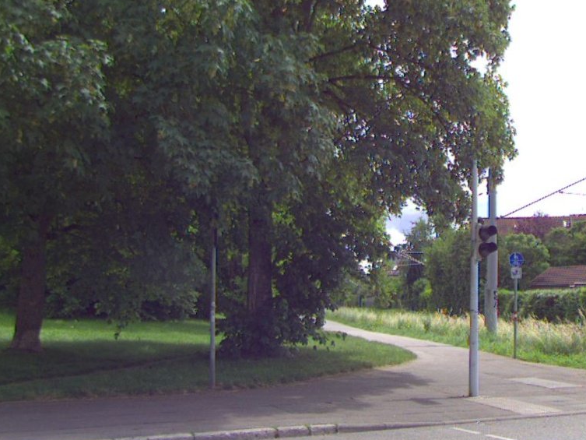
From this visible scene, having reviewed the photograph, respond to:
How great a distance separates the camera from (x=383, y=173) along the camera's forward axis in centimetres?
1372

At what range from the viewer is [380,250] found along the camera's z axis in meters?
16.8

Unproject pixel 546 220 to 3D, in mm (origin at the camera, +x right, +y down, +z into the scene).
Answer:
(24787, 68, 74345)

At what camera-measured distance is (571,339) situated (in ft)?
68.3

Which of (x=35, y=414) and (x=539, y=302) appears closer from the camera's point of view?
(x=35, y=414)

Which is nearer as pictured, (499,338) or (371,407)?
(371,407)

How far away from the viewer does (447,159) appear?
1582cm

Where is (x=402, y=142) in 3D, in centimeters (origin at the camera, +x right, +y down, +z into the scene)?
(200, -134, 1406)

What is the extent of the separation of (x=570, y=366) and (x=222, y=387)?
9581 millimetres

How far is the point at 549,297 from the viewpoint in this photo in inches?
1871

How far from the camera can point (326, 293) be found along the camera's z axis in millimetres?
17131

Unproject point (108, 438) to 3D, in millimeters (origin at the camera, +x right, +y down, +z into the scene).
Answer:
(-2047, 2328, 8394)

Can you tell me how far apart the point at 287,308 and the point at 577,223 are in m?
64.5

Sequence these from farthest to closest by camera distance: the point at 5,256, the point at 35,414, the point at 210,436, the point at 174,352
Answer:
the point at 5,256, the point at 174,352, the point at 35,414, the point at 210,436

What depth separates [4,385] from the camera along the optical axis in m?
11.6

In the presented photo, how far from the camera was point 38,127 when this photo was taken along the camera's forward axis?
9838 mm

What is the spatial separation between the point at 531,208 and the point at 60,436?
71229 millimetres

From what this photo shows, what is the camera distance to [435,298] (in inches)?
2949

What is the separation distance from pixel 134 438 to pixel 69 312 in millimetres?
23996

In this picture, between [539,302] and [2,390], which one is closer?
[2,390]

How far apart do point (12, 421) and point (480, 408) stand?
6.50 m

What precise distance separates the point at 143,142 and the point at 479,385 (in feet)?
24.7

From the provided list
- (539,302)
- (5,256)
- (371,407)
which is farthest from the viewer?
(539,302)
